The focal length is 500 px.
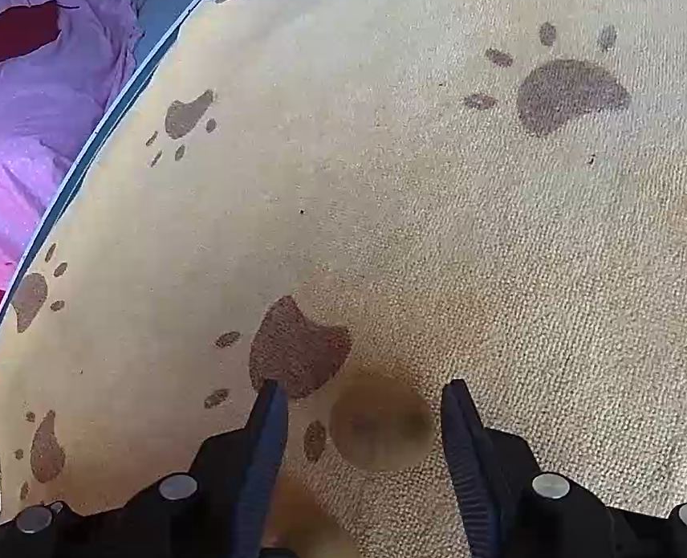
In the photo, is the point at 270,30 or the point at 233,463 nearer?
the point at 233,463

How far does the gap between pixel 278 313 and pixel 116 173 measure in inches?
7.80

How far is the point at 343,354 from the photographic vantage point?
0.167 m

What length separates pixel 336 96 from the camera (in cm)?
22.8

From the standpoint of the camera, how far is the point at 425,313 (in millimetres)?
158

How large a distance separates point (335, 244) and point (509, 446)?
0.378 feet

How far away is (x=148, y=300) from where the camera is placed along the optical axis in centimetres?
23.5

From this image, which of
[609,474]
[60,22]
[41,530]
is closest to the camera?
[41,530]

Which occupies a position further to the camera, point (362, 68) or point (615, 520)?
point (362, 68)

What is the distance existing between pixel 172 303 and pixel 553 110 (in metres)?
0.186

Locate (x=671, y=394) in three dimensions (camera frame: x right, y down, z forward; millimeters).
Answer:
(87, 31, 108)

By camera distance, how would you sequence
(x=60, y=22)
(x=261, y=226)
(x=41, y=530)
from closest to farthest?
(x=41, y=530) < (x=261, y=226) < (x=60, y=22)

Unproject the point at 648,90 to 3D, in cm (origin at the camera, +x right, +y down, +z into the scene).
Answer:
(11.2, -6.9, 14.7)

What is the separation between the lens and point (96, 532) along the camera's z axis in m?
0.077

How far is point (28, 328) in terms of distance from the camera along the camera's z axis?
0.286 meters

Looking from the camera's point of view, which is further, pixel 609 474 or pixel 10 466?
pixel 10 466

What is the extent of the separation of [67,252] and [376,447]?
263 millimetres

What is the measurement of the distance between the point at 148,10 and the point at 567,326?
2390 mm

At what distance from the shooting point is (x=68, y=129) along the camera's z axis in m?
1.165

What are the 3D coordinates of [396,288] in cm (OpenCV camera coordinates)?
(1.8, 0.3, 16.7)

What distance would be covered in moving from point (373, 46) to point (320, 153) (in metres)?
0.066

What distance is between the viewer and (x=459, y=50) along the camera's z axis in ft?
0.657

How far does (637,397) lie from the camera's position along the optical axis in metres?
0.113
